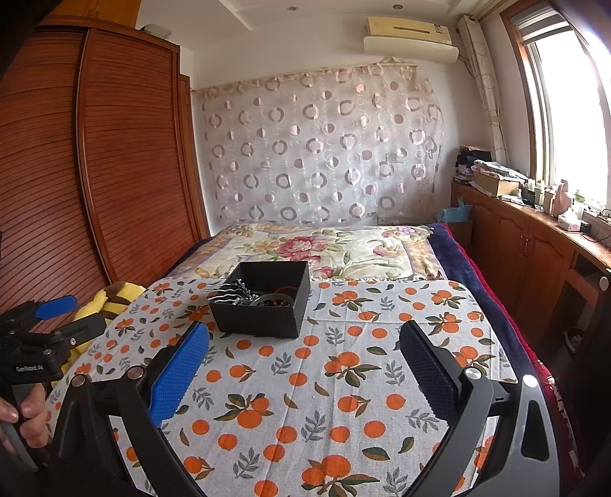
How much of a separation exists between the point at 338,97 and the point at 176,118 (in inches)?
53.84

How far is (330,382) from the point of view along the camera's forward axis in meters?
0.243

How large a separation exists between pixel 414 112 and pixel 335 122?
0.736 metres

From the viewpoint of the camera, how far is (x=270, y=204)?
7.370ft

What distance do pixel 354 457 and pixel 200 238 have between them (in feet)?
5.014

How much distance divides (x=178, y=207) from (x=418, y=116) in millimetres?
2044

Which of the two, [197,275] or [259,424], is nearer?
[259,424]

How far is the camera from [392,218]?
209.0 centimetres

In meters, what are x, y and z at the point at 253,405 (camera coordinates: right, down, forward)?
(-0.057, 0.164, 0.221)

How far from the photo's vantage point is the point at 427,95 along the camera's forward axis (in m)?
1.528

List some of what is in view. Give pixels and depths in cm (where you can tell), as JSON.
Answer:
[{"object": "orange-print cloth", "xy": [324, 382], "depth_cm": 24.5}, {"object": "black open box", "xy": [259, 319], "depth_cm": 30.7}, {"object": "yellow plush toy", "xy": [107, 302], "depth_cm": 52.0}, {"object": "floral cover", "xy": [324, 245], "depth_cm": 126.5}, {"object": "dark beaded bracelet", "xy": [277, 302]}]

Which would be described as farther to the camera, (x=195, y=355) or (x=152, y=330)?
(x=152, y=330)

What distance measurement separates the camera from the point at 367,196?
207.2cm

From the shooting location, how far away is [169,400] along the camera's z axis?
6.5 cm

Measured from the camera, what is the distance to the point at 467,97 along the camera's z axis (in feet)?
4.689

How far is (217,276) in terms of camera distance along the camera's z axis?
1.018 m

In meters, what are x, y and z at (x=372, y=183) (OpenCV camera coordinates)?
(0.617, -0.681, 2.011)

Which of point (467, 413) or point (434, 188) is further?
point (434, 188)
